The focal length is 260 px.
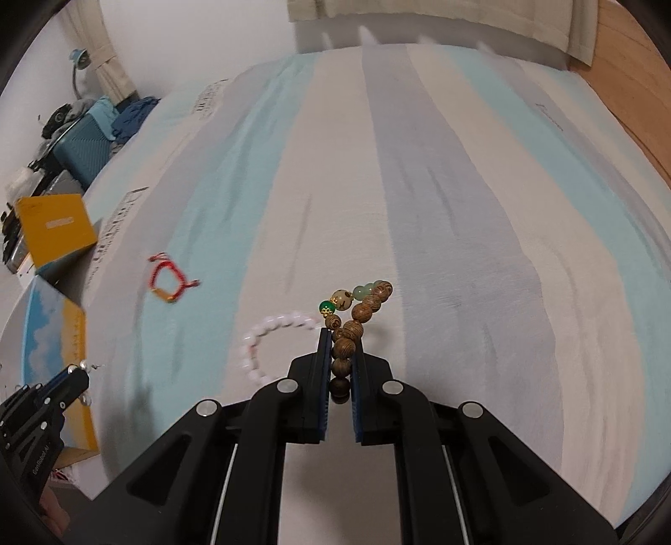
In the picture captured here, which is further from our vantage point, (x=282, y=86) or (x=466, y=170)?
(x=282, y=86)

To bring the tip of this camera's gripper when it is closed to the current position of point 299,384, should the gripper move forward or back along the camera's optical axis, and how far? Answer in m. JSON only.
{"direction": "back", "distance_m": 0.055}

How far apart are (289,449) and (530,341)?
21.9cm

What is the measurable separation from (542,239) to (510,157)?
6.87 inches

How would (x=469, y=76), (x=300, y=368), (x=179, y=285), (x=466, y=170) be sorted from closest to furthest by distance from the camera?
(x=300, y=368) < (x=179, y=285) < (x=466, y=170) < (x=469, y=76)

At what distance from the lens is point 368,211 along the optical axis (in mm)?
278

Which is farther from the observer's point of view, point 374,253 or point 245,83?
point 245,83

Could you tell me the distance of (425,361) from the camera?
7.30 inches

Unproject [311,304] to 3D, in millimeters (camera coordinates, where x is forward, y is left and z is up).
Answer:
(224, 28, -27)

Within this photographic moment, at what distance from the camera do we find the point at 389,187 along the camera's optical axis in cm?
29.8

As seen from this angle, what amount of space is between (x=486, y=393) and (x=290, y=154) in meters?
0.398

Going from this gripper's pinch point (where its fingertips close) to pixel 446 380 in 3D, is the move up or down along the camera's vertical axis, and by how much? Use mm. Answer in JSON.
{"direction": "down", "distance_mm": 46}

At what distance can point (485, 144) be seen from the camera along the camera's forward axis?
338 millimetres

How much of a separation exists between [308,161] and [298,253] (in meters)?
0.172

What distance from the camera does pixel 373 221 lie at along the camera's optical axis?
0.268 m

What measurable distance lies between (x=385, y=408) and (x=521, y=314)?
0.630 feet

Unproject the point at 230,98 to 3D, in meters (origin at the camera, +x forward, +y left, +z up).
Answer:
(0.602, 0.344, 0.535)

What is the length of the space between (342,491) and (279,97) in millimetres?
731

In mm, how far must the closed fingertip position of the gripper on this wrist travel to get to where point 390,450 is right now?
101

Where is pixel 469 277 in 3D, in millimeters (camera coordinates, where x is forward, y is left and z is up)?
(217, -116, -4)

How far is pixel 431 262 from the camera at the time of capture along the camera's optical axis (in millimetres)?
232

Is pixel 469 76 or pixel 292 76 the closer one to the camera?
pixel 469 76

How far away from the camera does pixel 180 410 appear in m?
0.181

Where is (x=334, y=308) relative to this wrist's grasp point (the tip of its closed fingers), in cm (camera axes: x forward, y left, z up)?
(0.1, 0.5, 1.9)

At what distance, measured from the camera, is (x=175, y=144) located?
0.509m

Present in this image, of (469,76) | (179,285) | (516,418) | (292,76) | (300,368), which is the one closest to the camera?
(300,368)

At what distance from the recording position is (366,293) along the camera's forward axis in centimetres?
13.4
